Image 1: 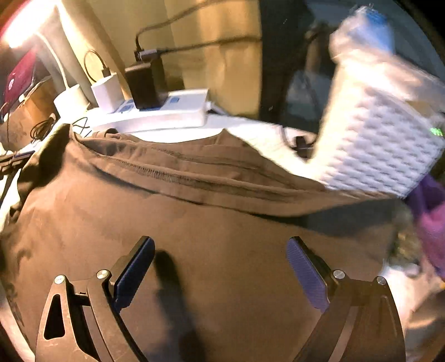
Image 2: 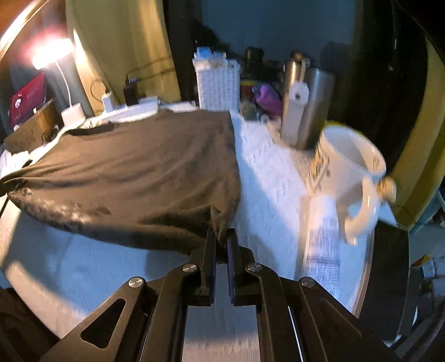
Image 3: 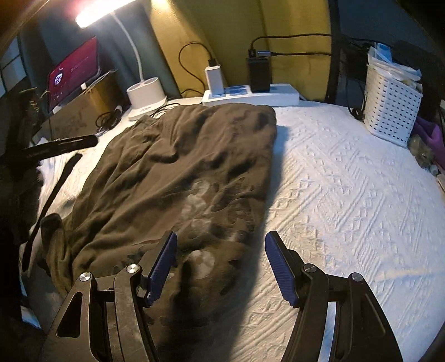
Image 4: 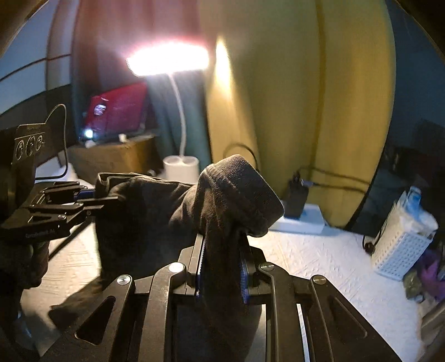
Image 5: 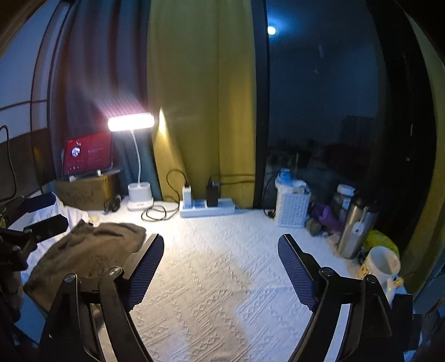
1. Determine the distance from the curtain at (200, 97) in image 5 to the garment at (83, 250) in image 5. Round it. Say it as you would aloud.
fifty-five centimetres
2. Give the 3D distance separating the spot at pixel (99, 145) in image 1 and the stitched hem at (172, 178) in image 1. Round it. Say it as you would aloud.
eleven centimetres
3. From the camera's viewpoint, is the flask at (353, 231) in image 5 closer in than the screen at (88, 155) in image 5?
yes
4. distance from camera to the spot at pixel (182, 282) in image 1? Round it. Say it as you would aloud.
ten centimetres
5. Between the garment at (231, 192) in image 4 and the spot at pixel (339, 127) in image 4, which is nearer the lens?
the garment at (231, 192) in image 4
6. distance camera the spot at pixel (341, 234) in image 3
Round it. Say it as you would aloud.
thirteen centimetres
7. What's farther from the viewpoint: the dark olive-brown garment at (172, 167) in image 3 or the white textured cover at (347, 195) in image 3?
the dark olive-brown garment
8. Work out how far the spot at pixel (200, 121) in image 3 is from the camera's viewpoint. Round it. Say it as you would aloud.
twenty-three centimetres
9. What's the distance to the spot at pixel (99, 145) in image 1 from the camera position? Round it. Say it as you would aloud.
sixteen centimetres
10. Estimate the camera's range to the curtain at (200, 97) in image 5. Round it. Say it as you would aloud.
forty-six centimetres
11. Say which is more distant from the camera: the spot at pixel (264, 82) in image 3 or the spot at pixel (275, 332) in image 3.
the spot at pixel (264, 82) in image 3
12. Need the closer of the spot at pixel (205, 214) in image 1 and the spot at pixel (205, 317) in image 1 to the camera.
the spot at pixel (205, 317) in image 1
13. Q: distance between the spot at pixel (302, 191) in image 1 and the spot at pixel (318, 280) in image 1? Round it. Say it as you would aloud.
seven centimetres
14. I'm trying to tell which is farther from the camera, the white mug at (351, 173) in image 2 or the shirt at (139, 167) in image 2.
the shirt
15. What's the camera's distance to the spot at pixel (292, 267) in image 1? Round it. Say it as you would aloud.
ten centimetres
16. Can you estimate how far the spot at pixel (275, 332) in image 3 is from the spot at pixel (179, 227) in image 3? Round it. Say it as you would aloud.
twelve centimetres
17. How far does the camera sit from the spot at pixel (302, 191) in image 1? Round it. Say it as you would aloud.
twelve centimetres
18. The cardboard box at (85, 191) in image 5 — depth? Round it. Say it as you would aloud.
fifty-one centimetres
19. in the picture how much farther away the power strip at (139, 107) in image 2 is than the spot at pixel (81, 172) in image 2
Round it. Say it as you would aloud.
eighteen centimetres
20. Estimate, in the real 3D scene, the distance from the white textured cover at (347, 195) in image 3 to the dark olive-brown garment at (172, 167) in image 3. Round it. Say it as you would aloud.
twenty centimetres
